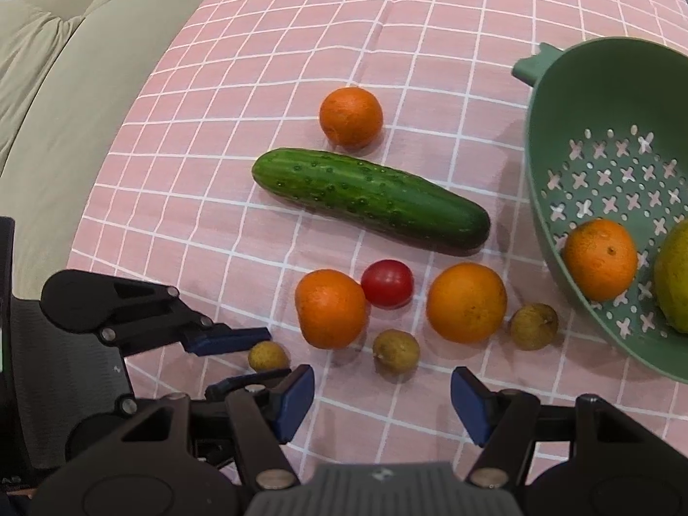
Input: To line the orange seen at column 468, row 297 up vertically with the green colander in the picture, must the orange seen at column 468, row 297 slide to the left?
Output: no
Input: Which arrow key, right or left, moves a cursor on this image from the red cherry tomato seen at column 387, row 282 toward the green colander?
Output: right
